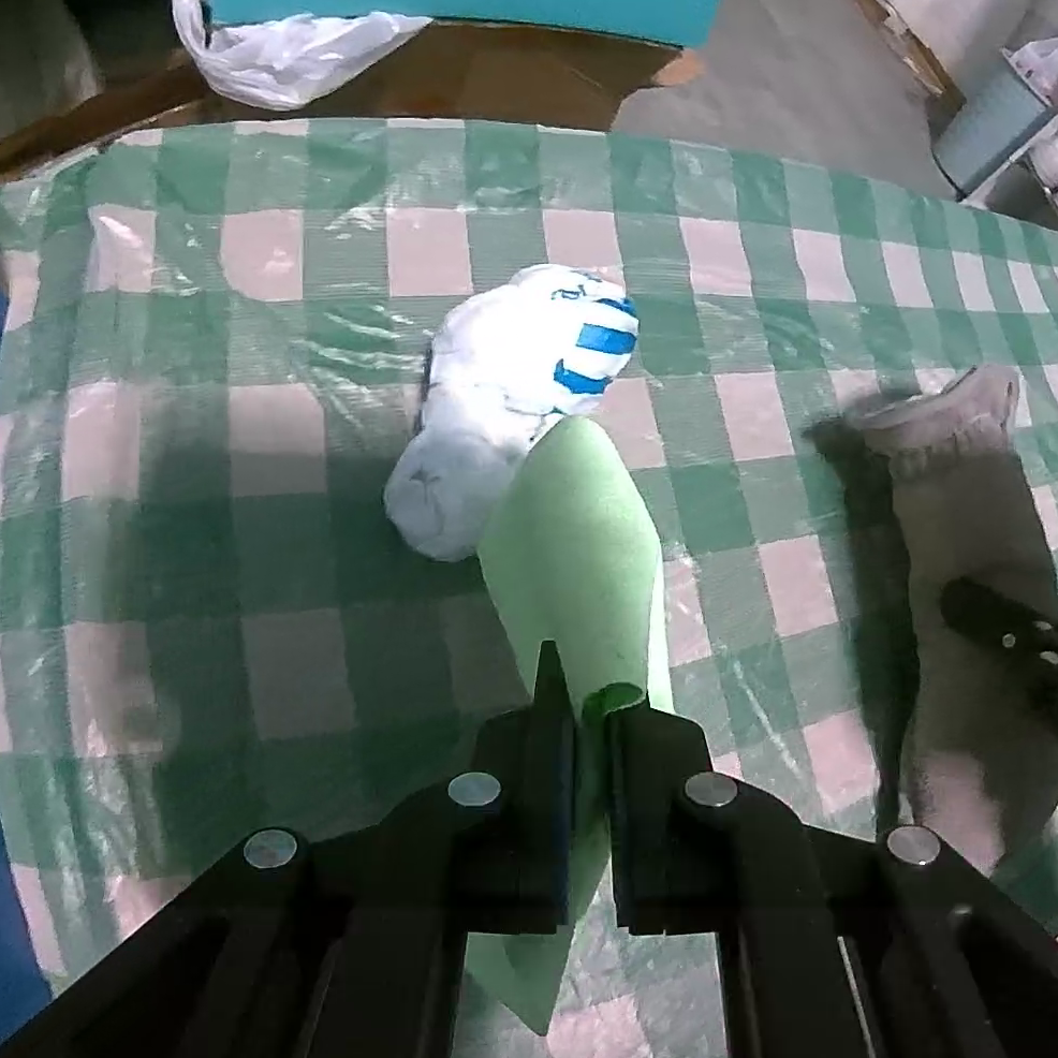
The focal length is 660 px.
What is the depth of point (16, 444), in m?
0.146
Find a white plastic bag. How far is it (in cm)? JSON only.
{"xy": [284, 63], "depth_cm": 30.3}
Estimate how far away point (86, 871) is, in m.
0.117
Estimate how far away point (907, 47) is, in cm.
123.2
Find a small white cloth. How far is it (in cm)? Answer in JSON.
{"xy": [529, 354], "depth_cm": 17.0}
